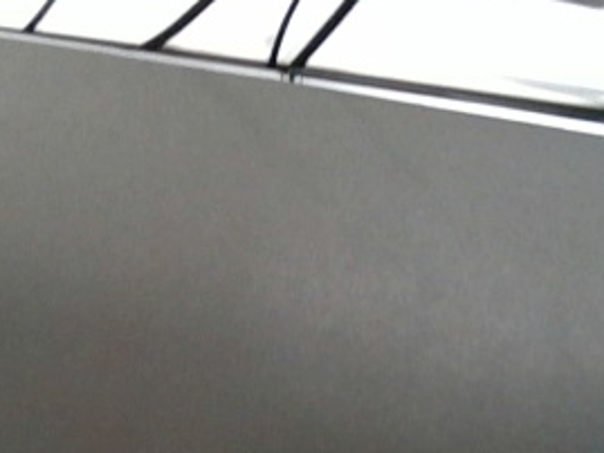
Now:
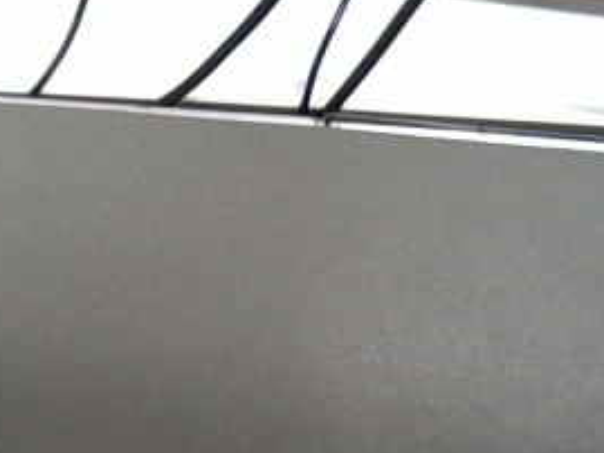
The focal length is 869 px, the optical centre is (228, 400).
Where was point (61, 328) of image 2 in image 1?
[40, 245]
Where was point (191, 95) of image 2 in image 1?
[171, 42]
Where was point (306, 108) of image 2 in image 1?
[274, 63]
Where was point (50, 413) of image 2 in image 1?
[26, 320]
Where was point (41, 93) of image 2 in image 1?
[35, 30]
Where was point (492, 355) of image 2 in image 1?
[420, 296]
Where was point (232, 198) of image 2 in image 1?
[200, 139]
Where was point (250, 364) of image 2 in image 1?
[206, 289]
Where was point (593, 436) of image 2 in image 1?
[502, 373]
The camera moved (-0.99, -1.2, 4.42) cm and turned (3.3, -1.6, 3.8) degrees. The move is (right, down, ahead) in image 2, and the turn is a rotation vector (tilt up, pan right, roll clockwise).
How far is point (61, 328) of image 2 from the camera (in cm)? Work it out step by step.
Same point in image 1: (40, 245)
Lens distortion: small
With the camera's turn undone = (40, 245) rotated by (-3.3, 1.6, -3.8) degrees = (59, 309)
Parallax in y = 309 - 328 = -19 px
Pixels from centre = 309 - 400 = -91 px
Depth = (focal length · move down - pixels from centre · move ahead) / parallax = (869 · (-1.2) - (-91) · 4.42) / (-19) = (-1042.8 - (-402.22)) / (-19) = -640.58 / (-19) = 33.7 cm
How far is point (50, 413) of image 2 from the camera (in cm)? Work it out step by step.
Same point in image 1: (26, 320)
Lens distortion: small
With the camera's turn undone = (26, 320) rotated by (-3.3, 1.6, -3.8) degrees = (49, 383)
Parallax in y = 383 - 413 = -30 px
Pixels from centre = 383 - 400 = -17 px
Depth = (focal length · move down - pixels from centre · move ahead) / parallax = (869 · (-1.2) - (-17) · 4.42) / (-30) = (-1042.8 - (-75.14)) / (-30) = -967.66 / (-30) = 32.3 cm
